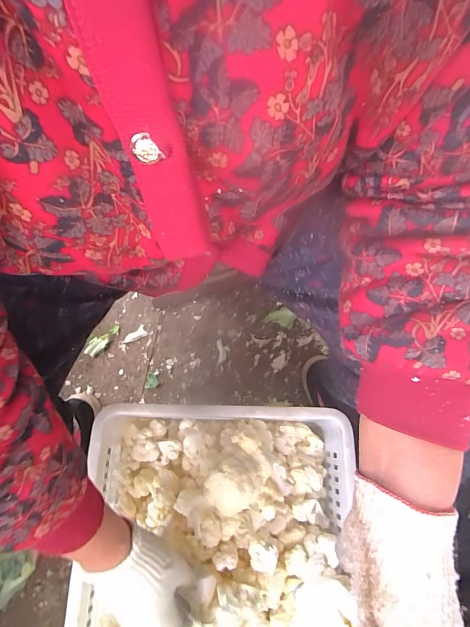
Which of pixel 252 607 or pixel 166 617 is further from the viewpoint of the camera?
pixel 252 607

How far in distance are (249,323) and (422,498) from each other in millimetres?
615

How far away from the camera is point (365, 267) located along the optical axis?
0.897 ft

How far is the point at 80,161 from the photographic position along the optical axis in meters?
0.186

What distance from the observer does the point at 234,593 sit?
0.430 metres

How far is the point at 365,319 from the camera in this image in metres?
0.268

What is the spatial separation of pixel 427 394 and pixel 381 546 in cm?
9.8

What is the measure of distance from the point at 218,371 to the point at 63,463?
0.513 m

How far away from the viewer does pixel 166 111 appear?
156 millimetres

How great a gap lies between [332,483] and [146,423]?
29.7cm

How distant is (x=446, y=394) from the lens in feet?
0.786

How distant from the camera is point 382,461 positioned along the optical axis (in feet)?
0.805

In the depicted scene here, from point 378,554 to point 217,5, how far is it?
29.4cm

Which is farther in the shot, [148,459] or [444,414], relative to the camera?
[148,459]

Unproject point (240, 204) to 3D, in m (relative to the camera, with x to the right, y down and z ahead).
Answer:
(0.003, -0.066, 0.229)

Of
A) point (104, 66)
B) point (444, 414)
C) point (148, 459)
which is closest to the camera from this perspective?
point (104, 66)

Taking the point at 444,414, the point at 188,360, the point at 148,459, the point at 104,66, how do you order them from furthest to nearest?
the point at 188,360
the point at 148,459
the point at 444,414
the point at 104,66

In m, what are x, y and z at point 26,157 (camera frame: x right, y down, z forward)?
(-0.092, -0.068, 0.164)

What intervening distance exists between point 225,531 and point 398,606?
316mm

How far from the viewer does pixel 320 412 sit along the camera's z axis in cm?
50.3

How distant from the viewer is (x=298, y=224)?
0.376 meters

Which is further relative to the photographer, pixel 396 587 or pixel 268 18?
pixel 396 587

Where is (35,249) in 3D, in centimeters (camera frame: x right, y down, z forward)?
(-11.7, -3.7, 21.8)
